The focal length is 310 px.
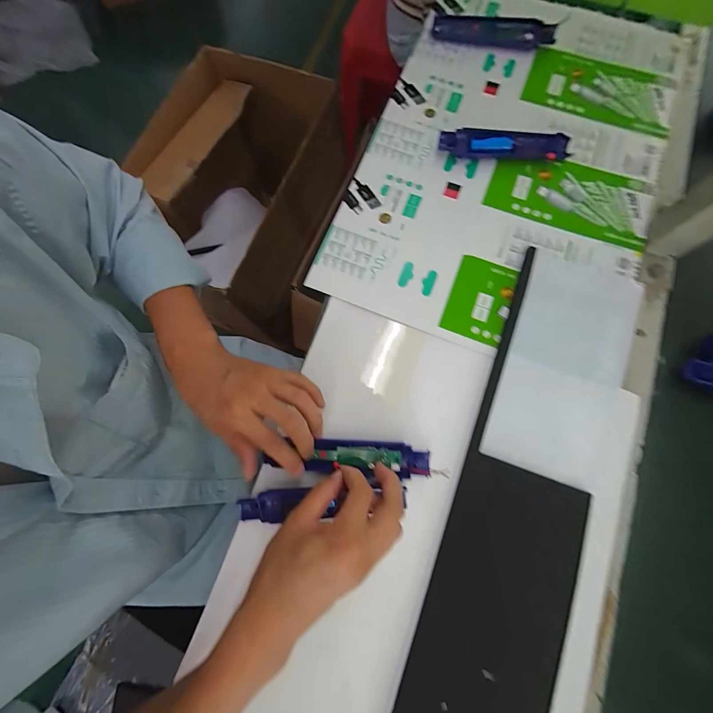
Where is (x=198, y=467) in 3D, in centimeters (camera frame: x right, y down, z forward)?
(-19.5, 13.7, 38.4)

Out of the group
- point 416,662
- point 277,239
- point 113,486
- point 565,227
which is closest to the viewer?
point 113,486

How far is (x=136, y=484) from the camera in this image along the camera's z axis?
30.6cm

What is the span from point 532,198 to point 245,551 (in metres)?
0.539

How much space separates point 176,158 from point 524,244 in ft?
2.701

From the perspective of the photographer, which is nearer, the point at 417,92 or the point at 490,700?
the point at 490,700

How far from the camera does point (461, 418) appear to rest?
13.91 inches

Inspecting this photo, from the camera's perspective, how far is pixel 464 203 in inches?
15.90

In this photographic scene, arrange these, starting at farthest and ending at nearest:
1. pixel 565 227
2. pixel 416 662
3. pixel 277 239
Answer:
pixel 277 239
pixel 565 227
pixel 416 662

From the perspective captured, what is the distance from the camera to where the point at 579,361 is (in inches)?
14.20

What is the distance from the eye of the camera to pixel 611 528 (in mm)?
319

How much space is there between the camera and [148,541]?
305 millimetres

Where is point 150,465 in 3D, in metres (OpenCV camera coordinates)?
(-0.223, 0.118, 0.336)

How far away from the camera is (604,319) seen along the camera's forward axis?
14.50 inches

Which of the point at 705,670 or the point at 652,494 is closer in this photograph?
the point at 705,670

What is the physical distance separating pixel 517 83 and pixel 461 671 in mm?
740

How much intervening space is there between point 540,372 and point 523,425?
6.5 centimetres

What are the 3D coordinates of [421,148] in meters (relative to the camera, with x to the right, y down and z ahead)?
(0.087, -0.279, 0.418)

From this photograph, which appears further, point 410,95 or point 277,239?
point 277,239

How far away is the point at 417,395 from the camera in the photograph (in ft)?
1.167

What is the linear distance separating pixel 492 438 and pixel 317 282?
26.7 centimetres

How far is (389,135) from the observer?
42.3cm

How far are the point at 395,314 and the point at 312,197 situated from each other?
21.07 inches
